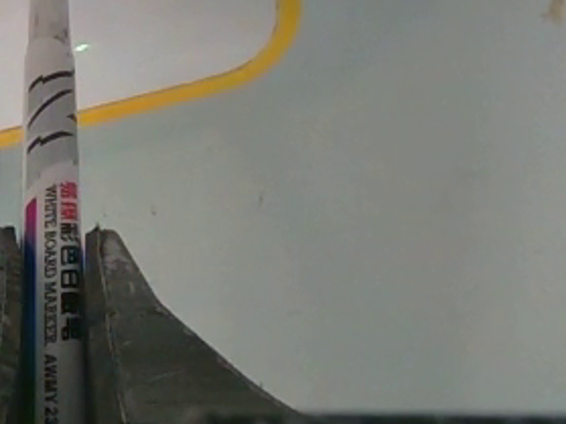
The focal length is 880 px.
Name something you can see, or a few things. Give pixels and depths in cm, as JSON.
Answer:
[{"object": "marker", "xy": [49, 167], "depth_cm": 13.6}]

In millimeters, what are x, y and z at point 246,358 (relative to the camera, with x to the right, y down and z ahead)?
(-12, 41, 255)

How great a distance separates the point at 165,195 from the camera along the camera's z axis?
248 mm

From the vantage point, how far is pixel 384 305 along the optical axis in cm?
26.2

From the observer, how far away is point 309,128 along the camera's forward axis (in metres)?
0.255

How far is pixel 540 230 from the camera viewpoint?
0.269 meters

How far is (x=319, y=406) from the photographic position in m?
0.260

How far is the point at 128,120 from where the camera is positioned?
0.244 metres

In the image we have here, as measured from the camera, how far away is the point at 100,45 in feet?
0.667

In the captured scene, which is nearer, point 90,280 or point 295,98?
point 90,280

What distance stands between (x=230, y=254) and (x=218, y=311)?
16 millimetres

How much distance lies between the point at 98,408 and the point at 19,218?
175 millimetres

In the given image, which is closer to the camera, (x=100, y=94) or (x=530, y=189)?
(x=100, y=94)

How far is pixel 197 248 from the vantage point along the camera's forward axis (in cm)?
25.1

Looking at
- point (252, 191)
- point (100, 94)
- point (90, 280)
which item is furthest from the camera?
point (252, 191)

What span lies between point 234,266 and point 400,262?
0.153 feet

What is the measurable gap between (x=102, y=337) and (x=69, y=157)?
0.173 feet

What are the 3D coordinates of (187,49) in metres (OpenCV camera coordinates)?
(-0.024, -0.040, 0.214)
